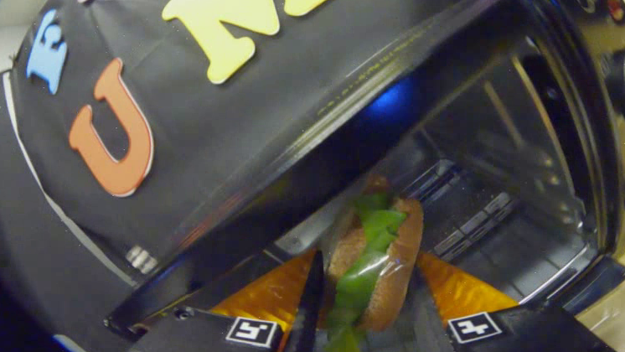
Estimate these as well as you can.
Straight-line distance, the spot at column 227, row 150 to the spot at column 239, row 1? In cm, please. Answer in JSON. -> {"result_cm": 35.6}
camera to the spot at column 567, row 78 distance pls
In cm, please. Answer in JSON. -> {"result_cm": 5.2}
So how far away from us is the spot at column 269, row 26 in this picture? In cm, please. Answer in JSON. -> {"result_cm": 44.8}
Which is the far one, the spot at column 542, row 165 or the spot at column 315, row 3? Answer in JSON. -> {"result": "spot at column 315, row 3"}
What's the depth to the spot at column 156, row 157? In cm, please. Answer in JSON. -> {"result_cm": 53.5}
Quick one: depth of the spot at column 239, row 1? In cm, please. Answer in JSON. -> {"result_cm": 43.7}
